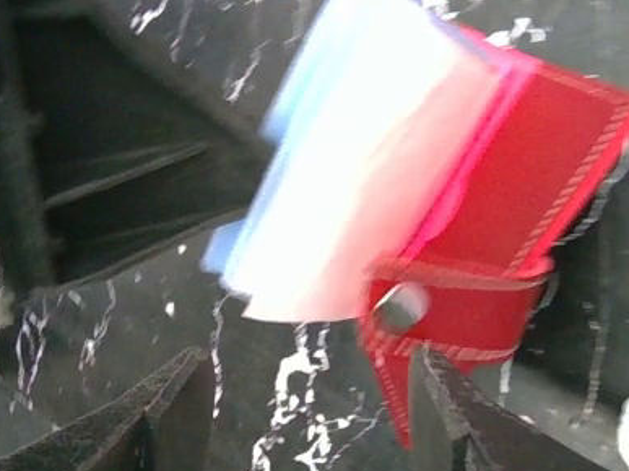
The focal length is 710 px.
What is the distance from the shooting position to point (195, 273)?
12.47 inches

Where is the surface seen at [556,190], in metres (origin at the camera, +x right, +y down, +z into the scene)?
(0.065, -0.012, 0.188)

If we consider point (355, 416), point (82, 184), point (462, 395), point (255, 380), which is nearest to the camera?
point (462, 395)

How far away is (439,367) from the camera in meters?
0.124

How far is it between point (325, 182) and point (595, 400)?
11.4 centimetres

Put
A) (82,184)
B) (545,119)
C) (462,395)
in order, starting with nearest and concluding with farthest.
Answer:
1. (462,395)
2. (82,184)
3. (545,119)

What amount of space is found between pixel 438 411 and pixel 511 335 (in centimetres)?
10.8

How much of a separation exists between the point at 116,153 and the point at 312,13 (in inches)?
5.45

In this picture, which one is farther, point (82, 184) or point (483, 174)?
point (483, 174)

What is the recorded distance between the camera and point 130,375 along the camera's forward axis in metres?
0.341

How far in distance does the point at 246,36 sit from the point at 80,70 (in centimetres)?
15.4

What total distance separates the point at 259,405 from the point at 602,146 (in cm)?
17.8

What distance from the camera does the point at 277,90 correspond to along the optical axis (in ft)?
0.956

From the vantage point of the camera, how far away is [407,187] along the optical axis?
193 mm

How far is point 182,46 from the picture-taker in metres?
0.322

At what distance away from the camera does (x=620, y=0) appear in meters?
0.217

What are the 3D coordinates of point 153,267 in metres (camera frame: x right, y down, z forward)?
(-0.075, 0.015, 0.332)

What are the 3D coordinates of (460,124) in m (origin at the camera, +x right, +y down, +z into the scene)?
(0.040, -0.030, 0.190)

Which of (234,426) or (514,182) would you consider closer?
(514,182)

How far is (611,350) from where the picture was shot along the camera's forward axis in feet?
0.707

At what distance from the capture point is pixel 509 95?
18.8 cm

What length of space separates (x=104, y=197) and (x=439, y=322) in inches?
3.71

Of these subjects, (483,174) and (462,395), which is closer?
(462,395)
